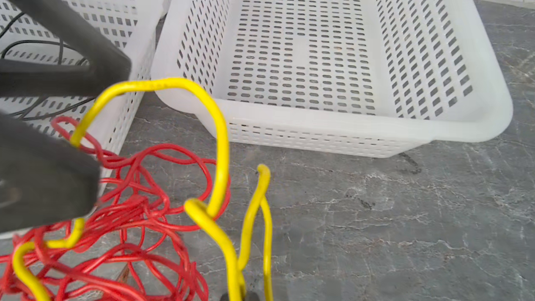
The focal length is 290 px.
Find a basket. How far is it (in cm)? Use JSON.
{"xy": [323, 27], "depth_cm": 38.3}
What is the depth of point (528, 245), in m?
0.26
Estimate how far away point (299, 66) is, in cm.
35.1
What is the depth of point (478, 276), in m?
0.24
